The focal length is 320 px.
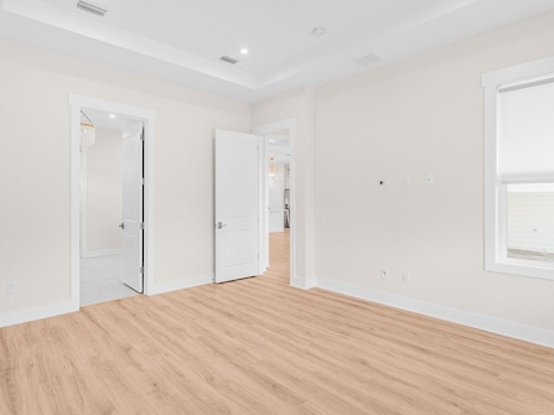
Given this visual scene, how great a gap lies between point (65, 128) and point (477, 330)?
4.99 m

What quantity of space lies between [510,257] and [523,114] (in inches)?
55.2

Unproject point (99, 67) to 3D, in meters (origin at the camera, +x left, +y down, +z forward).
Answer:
(2.21, -1.75, 3.99)

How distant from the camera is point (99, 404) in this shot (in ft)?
6.96

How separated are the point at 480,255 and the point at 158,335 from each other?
332 cm

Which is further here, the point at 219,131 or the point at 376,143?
the point at 219,131

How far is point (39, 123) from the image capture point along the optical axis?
11.7ft

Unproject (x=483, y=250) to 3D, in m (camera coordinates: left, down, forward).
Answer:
(-2.09, 0.43, 3.29)

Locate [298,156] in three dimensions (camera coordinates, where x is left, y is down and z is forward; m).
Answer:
(-0.31, -0.77, 4.82)

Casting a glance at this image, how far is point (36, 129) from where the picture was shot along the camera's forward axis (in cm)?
354

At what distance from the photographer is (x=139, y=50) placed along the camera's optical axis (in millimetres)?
3669

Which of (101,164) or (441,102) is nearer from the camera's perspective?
(441,102)

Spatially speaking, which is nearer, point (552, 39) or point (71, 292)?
point (552, 39)

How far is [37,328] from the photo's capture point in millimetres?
3334

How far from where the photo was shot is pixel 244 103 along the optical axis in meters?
5.60

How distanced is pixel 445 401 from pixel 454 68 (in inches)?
124

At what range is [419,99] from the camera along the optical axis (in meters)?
3.72

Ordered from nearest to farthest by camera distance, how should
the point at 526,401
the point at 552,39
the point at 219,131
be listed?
the point at 526,401 < the point at 552,39 < the point at 219,131

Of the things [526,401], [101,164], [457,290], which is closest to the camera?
[526,401]

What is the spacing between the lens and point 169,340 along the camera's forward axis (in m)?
3.08

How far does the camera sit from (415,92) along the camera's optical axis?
375 centimetres

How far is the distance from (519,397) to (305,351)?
1517mm

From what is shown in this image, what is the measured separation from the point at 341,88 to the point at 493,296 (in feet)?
10.2
